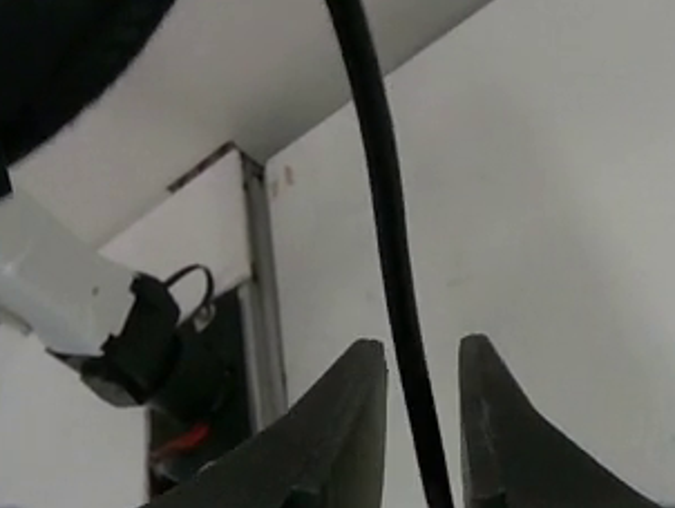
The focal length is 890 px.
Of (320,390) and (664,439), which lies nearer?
(320,390)

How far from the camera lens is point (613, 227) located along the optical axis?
1.876 feet

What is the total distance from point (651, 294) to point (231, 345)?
1.214 feet

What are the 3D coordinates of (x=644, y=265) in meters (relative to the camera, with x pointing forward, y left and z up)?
(0.539, -0.194, -0.007)

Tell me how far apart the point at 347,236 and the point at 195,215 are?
22.9 centimetres

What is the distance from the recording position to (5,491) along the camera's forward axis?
89.2cm

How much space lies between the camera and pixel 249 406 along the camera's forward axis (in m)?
0.705

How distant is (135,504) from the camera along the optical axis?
0.747 meters

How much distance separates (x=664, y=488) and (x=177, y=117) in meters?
0.645

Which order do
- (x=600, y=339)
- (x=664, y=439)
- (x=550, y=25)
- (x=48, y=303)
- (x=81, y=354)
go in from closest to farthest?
(x=664, y=439)
(x=600, y=339)
(x=48, y=303)
(x=81, y=354)
(x=550, y=25)

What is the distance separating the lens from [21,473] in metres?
0.888

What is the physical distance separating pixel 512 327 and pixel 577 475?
0.510m

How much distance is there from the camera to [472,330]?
1.995 ft

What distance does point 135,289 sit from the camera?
2.189 feet

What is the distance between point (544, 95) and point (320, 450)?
631mm

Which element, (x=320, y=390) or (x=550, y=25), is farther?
(x=550, y=25)

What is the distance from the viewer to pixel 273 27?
881 mm

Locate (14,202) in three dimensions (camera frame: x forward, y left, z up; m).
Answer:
(0.575, 0.198, 0.032)

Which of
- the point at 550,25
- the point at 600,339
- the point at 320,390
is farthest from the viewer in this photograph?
the point at 550,25

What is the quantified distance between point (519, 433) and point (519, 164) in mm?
584

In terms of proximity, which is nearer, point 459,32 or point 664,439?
point 664,439

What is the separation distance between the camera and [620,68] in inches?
25.36

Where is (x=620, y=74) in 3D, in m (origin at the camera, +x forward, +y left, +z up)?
(0.641, -0.212, 0.135)
